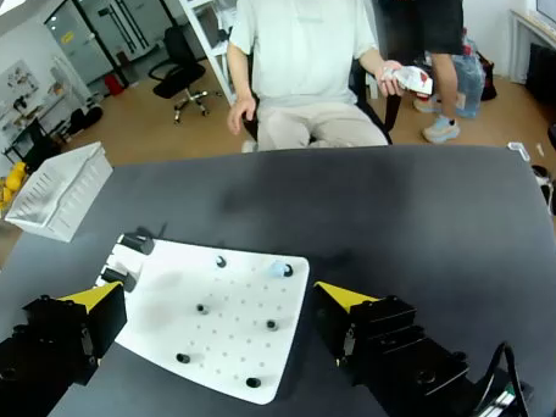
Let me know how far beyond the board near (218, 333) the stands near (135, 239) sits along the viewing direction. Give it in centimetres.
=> 8.4 cm
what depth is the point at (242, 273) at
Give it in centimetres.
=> 28.2 cm
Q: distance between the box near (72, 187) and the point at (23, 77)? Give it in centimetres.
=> 449.1 cm
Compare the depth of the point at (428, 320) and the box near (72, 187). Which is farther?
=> the box near (72, 187)
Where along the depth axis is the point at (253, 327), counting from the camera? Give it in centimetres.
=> 24.1 cm
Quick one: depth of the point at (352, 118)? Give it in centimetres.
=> 74.8 cm
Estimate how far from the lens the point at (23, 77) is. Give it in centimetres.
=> 218.4 cm
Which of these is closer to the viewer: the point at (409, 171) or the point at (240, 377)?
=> the point at (240, 377)
